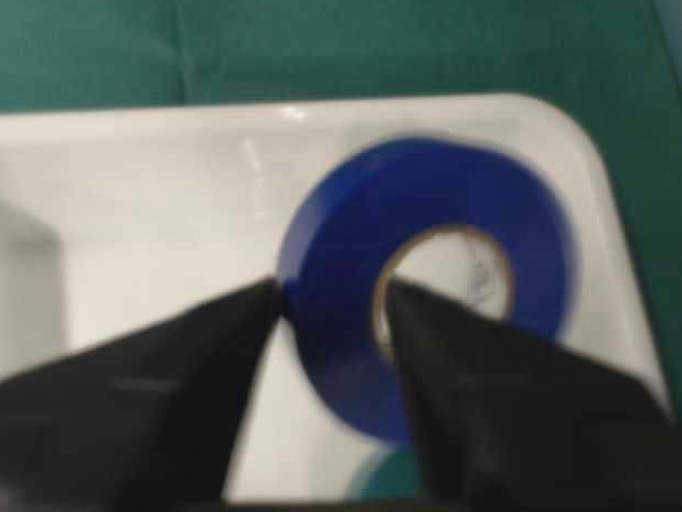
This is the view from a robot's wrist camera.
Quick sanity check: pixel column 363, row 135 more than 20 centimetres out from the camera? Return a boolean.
true
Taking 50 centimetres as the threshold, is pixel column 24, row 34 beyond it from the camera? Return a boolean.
false
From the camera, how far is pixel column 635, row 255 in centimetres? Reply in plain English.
Looks like 29.0 centimetres.
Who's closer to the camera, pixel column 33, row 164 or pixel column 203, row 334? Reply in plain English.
pixel column 203, row 334
